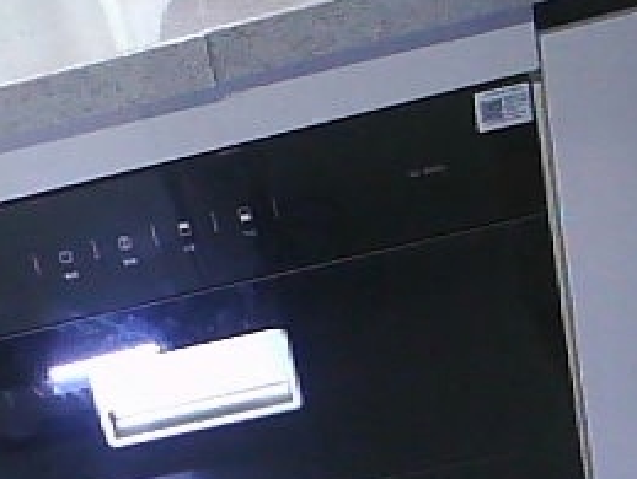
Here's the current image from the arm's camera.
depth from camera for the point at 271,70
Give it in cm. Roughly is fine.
88 cm from the camera.

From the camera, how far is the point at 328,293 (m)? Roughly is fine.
Around 0.96 m.

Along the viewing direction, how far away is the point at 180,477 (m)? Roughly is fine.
About 1.01 m.

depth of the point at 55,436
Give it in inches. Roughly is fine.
Maybe 39 in.

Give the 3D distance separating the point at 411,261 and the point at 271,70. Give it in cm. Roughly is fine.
Around 19 cm.

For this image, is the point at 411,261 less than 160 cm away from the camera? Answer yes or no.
Yes

